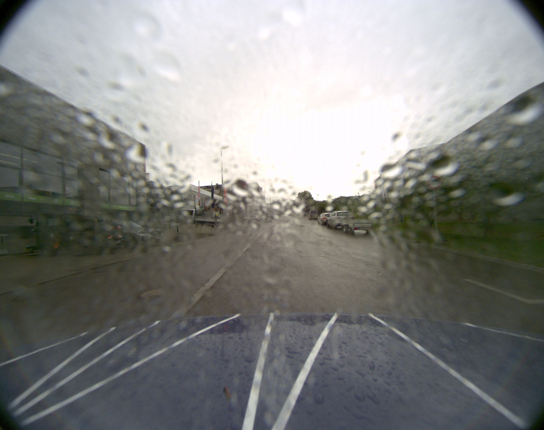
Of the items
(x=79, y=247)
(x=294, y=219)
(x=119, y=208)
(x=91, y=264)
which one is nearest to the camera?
(x=91, y=264)

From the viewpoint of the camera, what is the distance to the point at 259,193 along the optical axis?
2403 inches

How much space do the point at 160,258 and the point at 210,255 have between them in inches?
78.3

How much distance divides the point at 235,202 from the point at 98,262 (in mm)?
43840

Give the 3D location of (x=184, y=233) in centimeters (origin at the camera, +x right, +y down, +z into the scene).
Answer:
(-822, 150, 1770)

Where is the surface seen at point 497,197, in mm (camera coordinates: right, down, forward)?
(8532, -757, 7260)

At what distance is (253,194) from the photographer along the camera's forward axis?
5725 cm

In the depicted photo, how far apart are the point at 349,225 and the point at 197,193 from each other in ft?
78.9

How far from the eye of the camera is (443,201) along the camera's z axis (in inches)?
365

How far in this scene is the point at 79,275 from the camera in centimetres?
606

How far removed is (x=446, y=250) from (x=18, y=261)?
58.2ft

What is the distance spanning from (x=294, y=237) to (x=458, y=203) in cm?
844

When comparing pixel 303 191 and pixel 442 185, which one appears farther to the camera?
pixel 303 191

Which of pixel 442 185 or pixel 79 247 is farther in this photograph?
pixel 442 185

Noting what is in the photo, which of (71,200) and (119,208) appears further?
(119,208)

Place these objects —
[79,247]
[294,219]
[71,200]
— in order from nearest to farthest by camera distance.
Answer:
1. [79,247]
2. [71,200]
3. [294,219]

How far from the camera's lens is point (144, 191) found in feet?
58.0

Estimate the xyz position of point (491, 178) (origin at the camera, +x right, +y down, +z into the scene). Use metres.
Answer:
(9.28, -1.66, 8.13)

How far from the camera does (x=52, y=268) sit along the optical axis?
686 centimetres

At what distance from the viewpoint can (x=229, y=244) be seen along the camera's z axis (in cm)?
1111

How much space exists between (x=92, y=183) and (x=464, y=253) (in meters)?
20.3

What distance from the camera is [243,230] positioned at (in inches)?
830

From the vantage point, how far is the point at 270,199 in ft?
137
